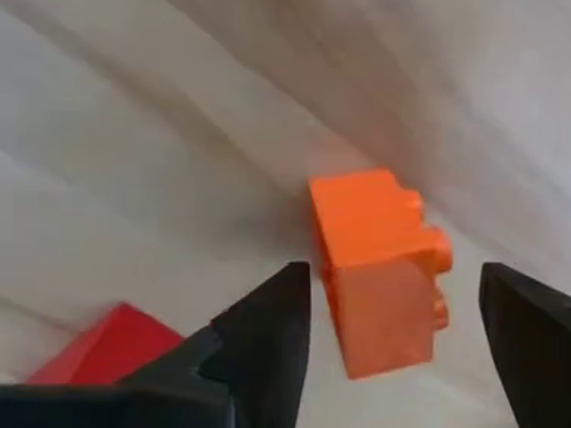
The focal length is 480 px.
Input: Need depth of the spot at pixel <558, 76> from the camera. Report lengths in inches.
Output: 4.2 in
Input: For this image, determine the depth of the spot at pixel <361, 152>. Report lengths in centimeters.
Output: 11.1 cm
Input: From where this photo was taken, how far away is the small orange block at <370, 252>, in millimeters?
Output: 92 mm
